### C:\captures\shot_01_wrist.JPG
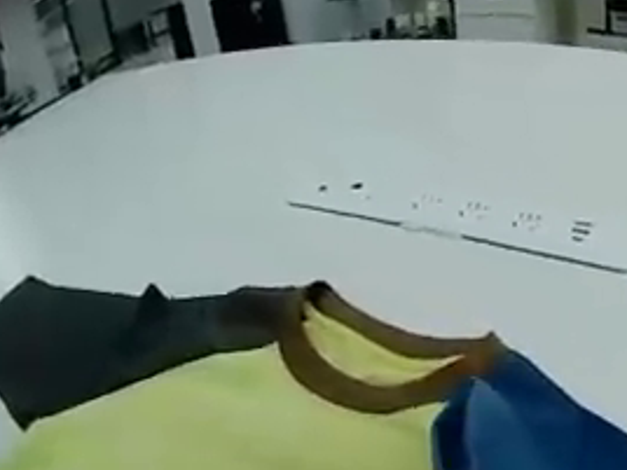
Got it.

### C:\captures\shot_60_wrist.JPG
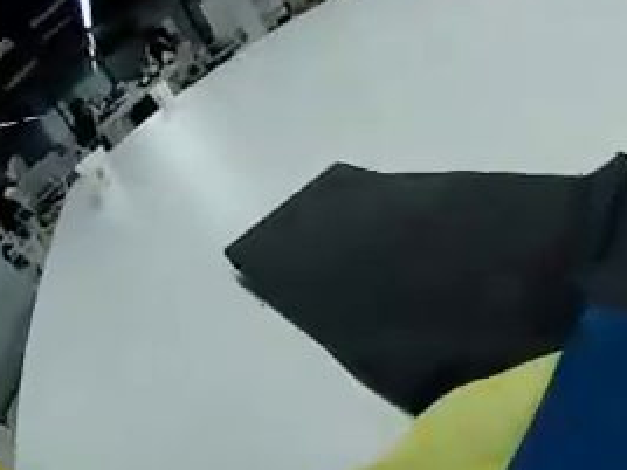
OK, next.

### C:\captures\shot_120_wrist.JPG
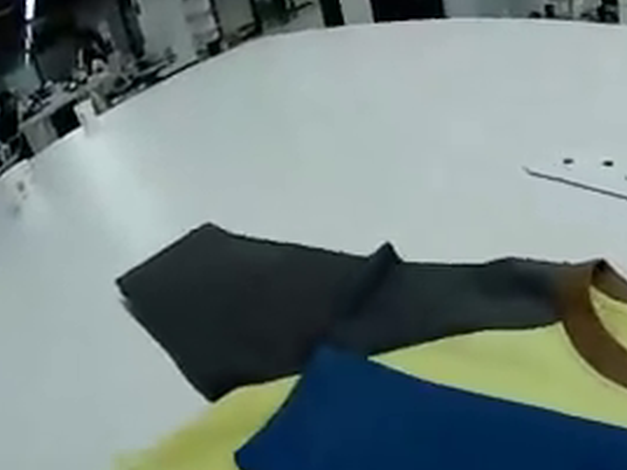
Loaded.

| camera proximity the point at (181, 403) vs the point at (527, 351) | point at (527, 351) |
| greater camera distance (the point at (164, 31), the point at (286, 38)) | point at (164, 31) |
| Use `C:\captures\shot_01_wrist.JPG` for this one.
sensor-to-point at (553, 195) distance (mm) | 362 |
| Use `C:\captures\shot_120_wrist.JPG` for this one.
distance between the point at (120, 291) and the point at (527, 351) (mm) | 340 |
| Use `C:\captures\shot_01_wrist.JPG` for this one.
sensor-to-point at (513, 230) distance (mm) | 334 |
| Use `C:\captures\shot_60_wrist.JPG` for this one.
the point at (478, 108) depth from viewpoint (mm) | 335 |
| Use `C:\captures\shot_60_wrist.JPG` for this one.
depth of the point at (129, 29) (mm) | 5171 |
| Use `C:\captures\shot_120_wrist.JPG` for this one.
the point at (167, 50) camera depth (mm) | 5729 |
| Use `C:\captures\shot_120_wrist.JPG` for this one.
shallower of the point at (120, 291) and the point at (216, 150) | point at (120, 291) |
